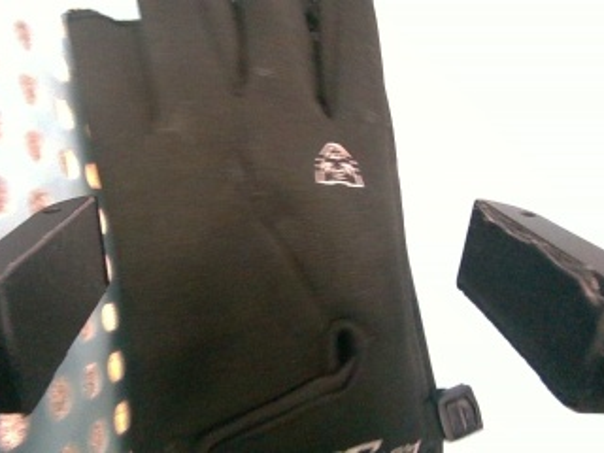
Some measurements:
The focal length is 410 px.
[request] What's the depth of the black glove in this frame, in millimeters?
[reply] 110
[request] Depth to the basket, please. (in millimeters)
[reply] 105
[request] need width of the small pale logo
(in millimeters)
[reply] 12
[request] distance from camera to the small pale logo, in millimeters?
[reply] 115
